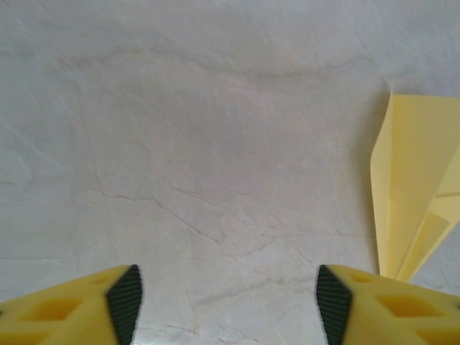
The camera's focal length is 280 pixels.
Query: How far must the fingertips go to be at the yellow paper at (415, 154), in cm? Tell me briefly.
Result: The gap is 25 centimeters.
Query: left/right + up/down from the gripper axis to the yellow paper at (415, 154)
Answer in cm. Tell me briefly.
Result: Move 18 centimeters to the right and 3 centimeters down.
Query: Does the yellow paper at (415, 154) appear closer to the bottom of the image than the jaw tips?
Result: No.
